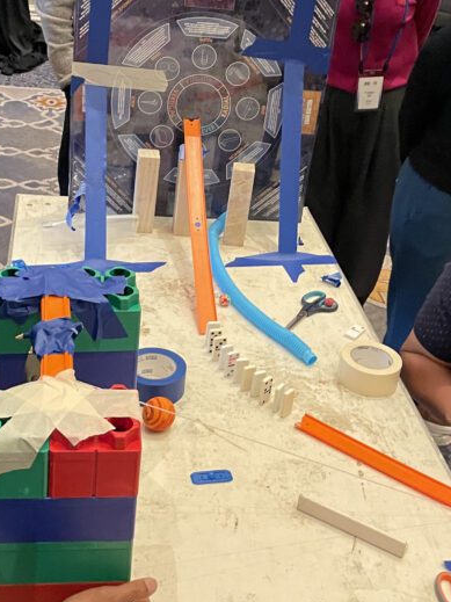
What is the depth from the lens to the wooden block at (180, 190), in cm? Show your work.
Opposite edges: (181, 144), (181, 236)
Physical size across the line of sight ~ 20.9 cm
Apparent size = 236 - 144 = 92 px
Focal length ~ 840 px
Depth = focal length * physical size / apparent size = 840 * 20.9 / 92 = 190.8 cm
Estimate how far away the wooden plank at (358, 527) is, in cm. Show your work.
Opposite edges: (296, 501), (405, 553)
Physical size across the line of sight ~ 16.6 cm
Apparent size = sqrt((405 - 296)**2 + (553 - 501)**2) = 121 px
Depth = focal length * physical size / apparent size = 840 * 16.6 / 121 = 115.2 cm
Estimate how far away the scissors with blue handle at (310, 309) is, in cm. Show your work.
Opposite edges: (285, 327), (338, 304)
Physical size across the line of sight ~ 11.7 cm
Apparent size = sqrt((338 - 285)**2 + (327 - 304)**2) = 58 px
Depth = focal length * physical size / apparent size = 840 * 11.7 / 58 = 169.4 cm
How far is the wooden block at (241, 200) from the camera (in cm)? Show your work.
Opposite edges: (245, 163), (232, 247)
Physical size across the line of sight ~ 19.2 cm
Apparent size = sqrt((245 - 232)**2 + (247 - 163)**2) = 85 px
Depth = focal length * physical size / apparent size = 840 * 19.2 / 85 = 189.7 cm
